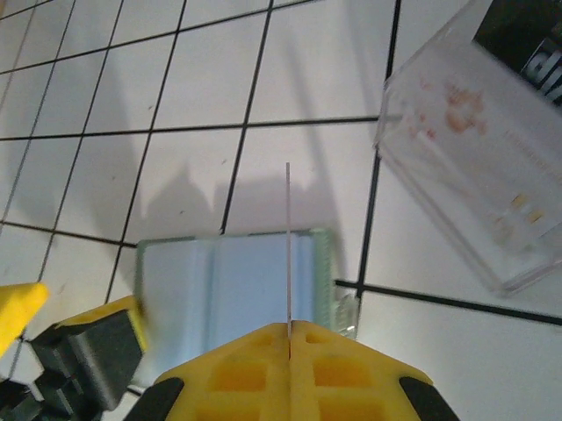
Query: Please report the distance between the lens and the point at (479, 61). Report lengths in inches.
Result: 5.4 in
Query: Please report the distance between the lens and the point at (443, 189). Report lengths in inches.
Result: 7.1 in
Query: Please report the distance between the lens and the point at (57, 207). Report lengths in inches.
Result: 13.4 in
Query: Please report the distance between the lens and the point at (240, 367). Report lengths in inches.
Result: 2.8 in
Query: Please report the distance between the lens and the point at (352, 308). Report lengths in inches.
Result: 7.4 in
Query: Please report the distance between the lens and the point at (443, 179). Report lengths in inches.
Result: 6.9 in
